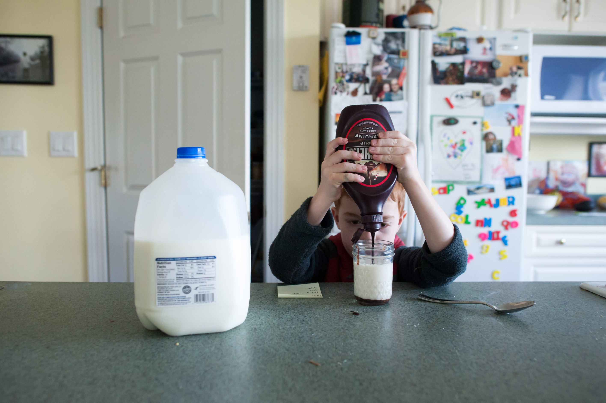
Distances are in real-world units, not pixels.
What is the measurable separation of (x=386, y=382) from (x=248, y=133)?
133cm

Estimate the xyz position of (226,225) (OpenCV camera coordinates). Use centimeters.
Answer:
(-10, 3, 50)

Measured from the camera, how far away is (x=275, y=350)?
0.46 meters

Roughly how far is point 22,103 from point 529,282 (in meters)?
2.26

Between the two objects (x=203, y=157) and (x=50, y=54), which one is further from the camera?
(x=50, y=54)

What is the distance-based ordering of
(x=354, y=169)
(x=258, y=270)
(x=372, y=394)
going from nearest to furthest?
(x=372, y=394)
(x=354, y=169)
(x=258, y=270)

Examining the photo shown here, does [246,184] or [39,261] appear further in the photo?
[39,261]

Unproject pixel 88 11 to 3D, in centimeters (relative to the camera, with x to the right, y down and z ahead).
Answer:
(-105, -93, 176)

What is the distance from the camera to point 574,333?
511mm

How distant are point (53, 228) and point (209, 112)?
1056mm

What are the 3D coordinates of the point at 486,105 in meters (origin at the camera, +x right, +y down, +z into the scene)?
(0.89, -0.46, 1.76)

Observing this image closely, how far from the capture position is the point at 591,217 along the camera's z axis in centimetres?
194

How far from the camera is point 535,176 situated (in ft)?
7.79

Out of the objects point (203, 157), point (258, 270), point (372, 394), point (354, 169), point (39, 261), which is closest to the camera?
point (372, 394)

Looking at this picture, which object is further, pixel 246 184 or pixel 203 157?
pixel 246 184

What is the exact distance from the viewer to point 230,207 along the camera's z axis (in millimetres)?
507

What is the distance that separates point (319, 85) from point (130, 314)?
62.8 inches

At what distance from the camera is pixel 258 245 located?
2.51 metres

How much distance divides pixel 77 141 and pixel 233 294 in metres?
1.76

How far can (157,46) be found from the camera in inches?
65.3

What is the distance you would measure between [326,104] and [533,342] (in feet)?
5.06

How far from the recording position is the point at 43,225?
1867 mm

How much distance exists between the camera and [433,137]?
1.75m
